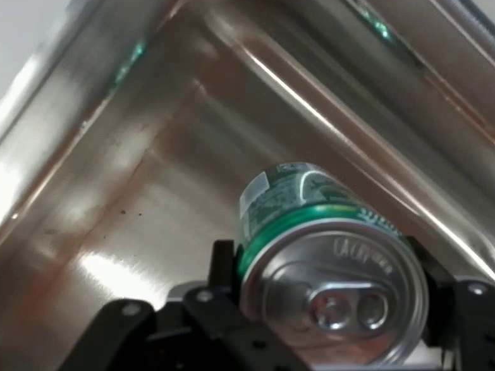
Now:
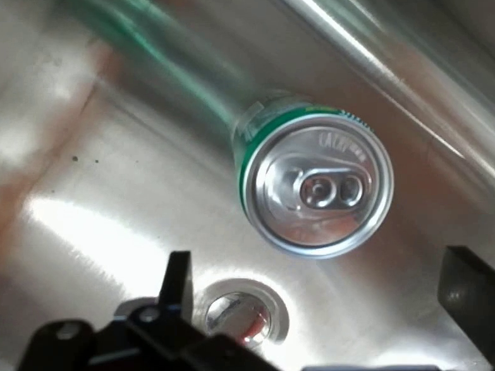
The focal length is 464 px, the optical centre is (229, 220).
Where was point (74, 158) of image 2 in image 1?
[122, 212]
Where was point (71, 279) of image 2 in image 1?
hidden
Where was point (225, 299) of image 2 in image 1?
hidden
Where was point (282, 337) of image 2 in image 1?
hidden
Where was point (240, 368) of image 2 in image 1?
on the gripper
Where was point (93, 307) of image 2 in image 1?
hidden
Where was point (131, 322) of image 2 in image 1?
on the gripper
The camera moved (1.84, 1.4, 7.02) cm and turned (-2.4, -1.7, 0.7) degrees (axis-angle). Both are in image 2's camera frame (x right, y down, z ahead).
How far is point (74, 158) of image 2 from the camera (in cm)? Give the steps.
Same point in image 1: (122, 212)
Lens distortion: small
Without the rotation = (122, 212) rotated by (2.4, 1.7, -0.7) degrees = (136, 194)
Parallax in x = 136 - 74 = 62 px
Pixels from centre = 136 - 229 = -93 px
Depth = (focal length * move right - pixels from centre * move ahead) / parallax = (464 * 1.84 - (-93) * 7.02) / 62 = (853.76 - (-652.86)) / 62 = 1506.62 / 62 = 24.3 cm
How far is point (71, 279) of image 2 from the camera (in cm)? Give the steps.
Same point in image 1: hidden, so can't triangulate
Depth by eye: about 25.9 cm
